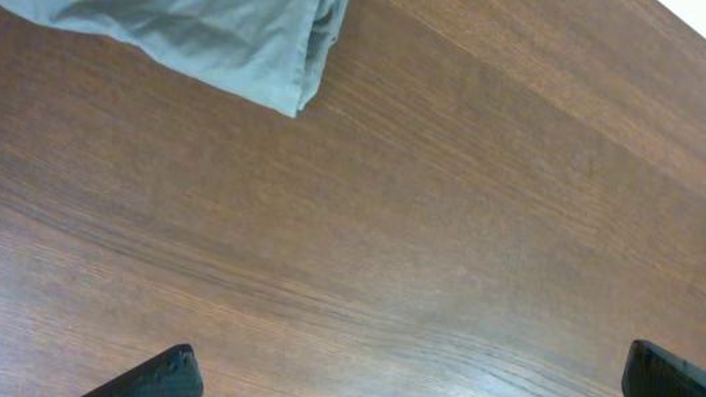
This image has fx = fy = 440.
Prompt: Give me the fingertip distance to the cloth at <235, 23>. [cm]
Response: 29.1

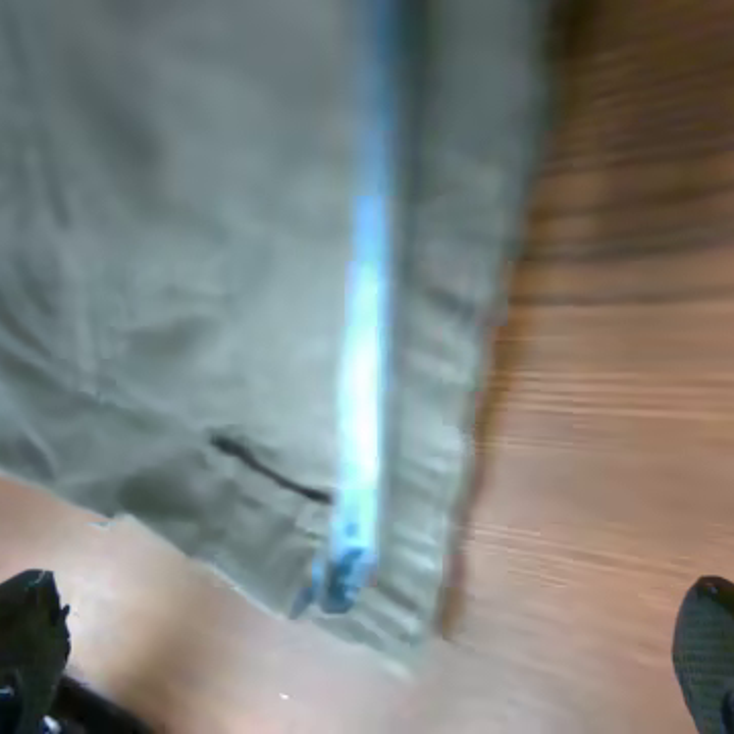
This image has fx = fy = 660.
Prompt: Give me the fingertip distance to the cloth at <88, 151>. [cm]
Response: 19.2

